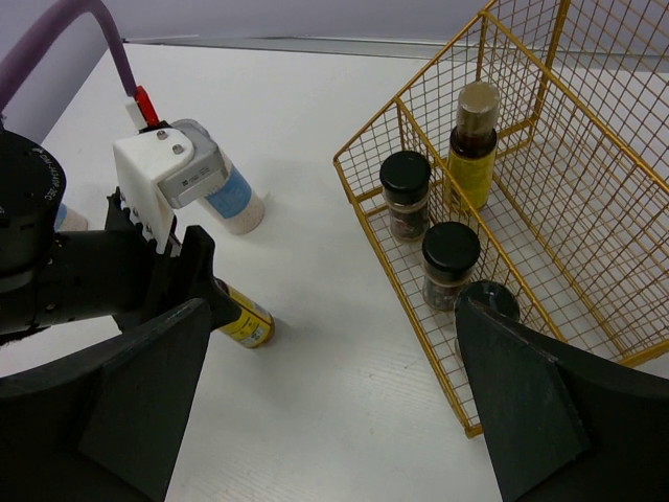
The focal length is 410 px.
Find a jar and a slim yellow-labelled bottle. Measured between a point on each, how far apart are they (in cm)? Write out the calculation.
Jar: pixel (405, 173), depth ~ 32.8 cm
Slim yellow-labelled bottle: pixel (473, 152), depth ~ 32.2 cm
Offset across the image ~ 5.5 cm
Depth offset = 32.8 - 32.2 = 0.6 cm
Distance = sqrt(offset across the image**2 + depth offset**2) = sqrt(5.5**2 + 0.6**2) = 5.5 cm
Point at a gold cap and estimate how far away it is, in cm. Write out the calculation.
Pixel: (479, 96)
Edges: (478, 82), (478, 135)
Size in pixels = 135 - 82 = 53 px
True size ~ 3.7 cm
Depth = focal length * true size / size in pixels = 410 * 3.7 / 53 = 28.6 cm
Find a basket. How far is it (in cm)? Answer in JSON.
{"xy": [572, 225], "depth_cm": 41.5}
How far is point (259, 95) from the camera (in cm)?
62.5
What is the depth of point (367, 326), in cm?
42.9
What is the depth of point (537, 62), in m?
0.271
